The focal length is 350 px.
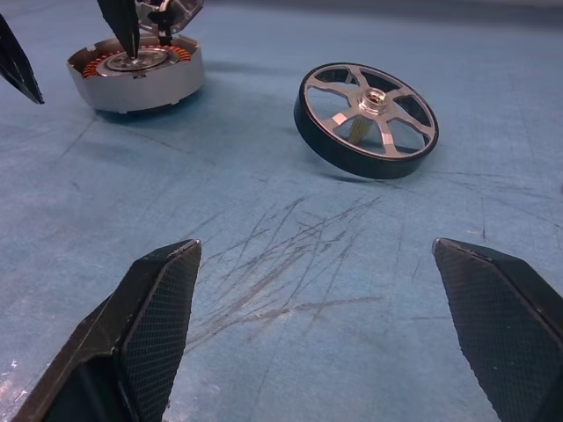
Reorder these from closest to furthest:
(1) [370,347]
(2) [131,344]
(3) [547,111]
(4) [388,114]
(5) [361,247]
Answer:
1. (2) [131,344]
2. (1) [370,347]
3. (5) [361,247]
4. (4) [388,114]
5. (3) [547,111]

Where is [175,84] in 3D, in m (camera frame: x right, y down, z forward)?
(-0.076, -0.095, 0.259)

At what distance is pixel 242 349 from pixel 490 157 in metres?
0.190

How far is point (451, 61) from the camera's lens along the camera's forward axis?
0.338 m

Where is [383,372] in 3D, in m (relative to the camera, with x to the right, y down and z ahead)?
(0.037, 0.057, 0.122)

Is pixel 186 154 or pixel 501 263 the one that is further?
pixel 186 154

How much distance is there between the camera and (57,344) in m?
0.133

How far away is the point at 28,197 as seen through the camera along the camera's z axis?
0.205 metres

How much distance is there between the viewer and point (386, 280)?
0.149 metres

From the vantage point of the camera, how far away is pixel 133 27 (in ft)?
0.817

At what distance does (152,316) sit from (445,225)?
0.494ft

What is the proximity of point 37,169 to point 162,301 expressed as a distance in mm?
206

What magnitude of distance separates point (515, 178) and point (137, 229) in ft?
0.697

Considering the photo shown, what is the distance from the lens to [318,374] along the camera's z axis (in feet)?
0.400

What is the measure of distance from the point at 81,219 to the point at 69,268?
3.6cm

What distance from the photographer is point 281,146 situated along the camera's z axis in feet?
0.754

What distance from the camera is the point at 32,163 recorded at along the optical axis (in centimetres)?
23.0

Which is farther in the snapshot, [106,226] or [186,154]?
[186,154]

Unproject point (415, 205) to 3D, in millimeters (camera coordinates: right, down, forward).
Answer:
(73, -4, 185)

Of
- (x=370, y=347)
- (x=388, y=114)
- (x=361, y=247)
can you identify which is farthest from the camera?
(x=388, y=114)

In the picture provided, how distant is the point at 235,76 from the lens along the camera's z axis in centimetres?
32.4

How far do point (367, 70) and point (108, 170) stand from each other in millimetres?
179

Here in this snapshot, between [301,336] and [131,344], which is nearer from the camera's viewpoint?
[131,344]
